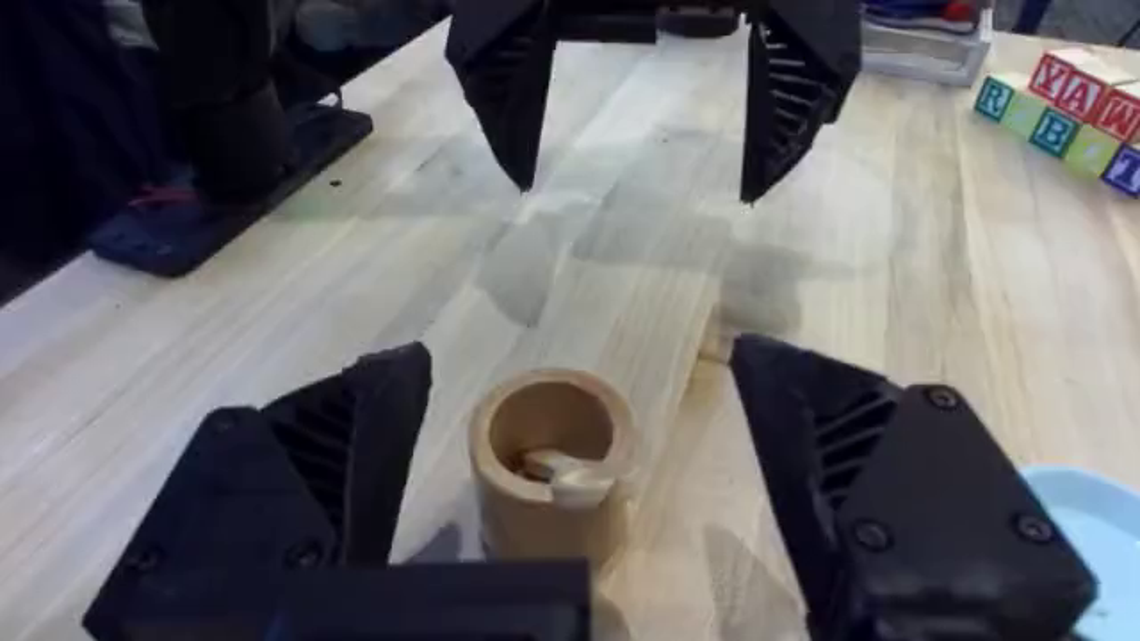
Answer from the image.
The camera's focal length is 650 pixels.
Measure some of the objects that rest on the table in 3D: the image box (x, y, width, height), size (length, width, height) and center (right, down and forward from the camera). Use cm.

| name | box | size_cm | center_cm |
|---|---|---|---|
| wooden cup | [470, 369, 164, 199] | [5.6, 5.4, 5.8] | [-0.6, 6.1, 24.6] |

